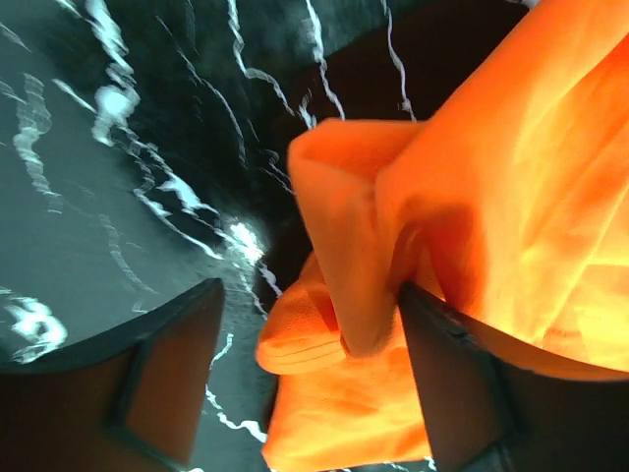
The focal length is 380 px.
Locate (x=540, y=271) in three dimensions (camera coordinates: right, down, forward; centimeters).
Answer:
(9.5, 1.4, 16.1)

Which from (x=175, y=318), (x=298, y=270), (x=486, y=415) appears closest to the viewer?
(x=486, y=415)

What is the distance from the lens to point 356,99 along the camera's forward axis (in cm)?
14.5

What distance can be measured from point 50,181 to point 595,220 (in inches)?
8.39

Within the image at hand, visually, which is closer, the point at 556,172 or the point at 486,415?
the point at 486,415

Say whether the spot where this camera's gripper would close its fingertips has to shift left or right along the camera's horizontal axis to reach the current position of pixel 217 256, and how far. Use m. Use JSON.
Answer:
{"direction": "left", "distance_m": 0.041}

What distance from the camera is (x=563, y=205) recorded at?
154 millimetres

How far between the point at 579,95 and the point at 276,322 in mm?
143

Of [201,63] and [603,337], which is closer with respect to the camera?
[201,63]

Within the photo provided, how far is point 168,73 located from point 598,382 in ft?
0.461

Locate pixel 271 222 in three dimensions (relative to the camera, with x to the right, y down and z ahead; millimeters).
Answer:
(-19, -7, 164)

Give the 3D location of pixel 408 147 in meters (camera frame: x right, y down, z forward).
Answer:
(0.029, -0.029, 0.120)

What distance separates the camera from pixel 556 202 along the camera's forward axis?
0.154m

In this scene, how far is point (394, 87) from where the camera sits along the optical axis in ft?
0.477

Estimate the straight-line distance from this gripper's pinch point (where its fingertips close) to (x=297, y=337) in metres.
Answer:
0.023

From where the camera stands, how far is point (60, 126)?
0.434 ft

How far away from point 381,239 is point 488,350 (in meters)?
0.053

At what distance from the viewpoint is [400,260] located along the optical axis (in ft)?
0.433

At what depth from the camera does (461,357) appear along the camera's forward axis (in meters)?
0.087

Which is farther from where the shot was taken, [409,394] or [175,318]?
[409,394]

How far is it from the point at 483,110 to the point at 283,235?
9.2 cm

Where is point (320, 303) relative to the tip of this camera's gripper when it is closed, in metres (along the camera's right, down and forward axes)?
(0.004, 0.006, 0.004)

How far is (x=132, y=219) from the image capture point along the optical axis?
153 millimetres

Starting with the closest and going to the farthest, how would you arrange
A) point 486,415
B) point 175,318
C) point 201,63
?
1. point 486,415
2. point 175,318
3. point 201,63

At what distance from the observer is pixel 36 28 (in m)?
0.118

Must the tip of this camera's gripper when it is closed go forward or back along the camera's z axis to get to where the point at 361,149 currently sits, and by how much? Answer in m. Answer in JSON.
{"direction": "back", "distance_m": 0.019}

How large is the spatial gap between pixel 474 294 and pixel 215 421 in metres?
0.166
